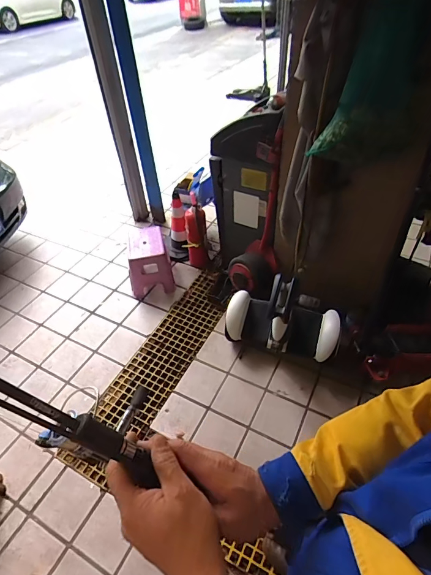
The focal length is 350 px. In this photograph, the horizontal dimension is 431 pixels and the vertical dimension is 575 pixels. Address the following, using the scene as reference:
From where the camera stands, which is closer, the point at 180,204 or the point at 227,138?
the point at 227,138

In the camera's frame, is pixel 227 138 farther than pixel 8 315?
No

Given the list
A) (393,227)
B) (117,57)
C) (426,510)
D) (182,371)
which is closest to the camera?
(426,510)

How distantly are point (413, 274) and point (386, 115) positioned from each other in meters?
1.04

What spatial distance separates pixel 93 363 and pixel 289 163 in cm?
142.0

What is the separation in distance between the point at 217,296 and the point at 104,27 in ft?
5.64

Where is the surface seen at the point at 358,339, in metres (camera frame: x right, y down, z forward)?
(0.666, 0.241, 1.625)

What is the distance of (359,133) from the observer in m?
1.22

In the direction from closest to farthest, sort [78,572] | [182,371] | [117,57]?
1. [78,572]
2. [182,371]
3. [117,57]

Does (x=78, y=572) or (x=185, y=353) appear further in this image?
(x=185, y=353)

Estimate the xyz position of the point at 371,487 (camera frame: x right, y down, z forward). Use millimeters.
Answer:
(137, 176, 306)

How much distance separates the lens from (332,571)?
0.31 metres

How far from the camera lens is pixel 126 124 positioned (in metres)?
2.36

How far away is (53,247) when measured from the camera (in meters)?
2.65

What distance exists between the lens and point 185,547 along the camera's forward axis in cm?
31.0

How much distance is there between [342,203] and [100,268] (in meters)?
1.64

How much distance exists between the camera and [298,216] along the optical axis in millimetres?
1631

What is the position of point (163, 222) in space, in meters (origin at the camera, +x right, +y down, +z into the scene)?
(-0.411, -0.512, 2.738)

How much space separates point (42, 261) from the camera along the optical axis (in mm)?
2520

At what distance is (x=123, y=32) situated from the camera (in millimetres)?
2090

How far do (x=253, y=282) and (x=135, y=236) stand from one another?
2.697ft

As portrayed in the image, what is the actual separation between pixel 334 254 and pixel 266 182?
490 mm

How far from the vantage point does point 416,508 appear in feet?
0.78
